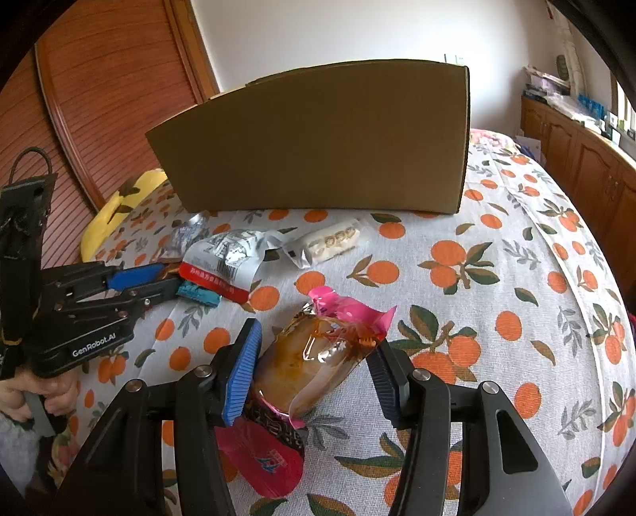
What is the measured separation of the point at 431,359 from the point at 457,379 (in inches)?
0.75

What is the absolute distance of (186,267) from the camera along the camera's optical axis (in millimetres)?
174

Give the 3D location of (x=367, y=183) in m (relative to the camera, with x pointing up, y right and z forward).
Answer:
(0.063, 0.045, 0.186)

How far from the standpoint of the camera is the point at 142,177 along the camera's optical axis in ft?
1.822

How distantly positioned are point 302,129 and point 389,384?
0.556 ft

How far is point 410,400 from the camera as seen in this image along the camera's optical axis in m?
0.067

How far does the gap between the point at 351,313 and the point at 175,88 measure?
1189 millimetres

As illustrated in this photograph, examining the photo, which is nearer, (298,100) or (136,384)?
(136,384)

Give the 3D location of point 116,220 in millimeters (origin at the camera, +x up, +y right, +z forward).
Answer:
(116, -532, 506)

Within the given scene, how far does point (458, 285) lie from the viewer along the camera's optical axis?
135mm

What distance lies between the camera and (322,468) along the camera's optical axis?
0.083 m

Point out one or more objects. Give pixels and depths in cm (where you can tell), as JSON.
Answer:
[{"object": "orange-print tablecloth", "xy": [497, 278], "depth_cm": 12.9}, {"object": "pink-and-clear snack bag", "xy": [314, 357]}]

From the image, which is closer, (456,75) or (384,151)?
(456,75)

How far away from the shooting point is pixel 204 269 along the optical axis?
6.79 inches

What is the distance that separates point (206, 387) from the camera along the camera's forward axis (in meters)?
0.069

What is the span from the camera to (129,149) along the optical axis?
630 millimetres

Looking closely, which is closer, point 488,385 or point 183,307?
point 488,385

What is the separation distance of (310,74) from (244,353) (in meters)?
0.167
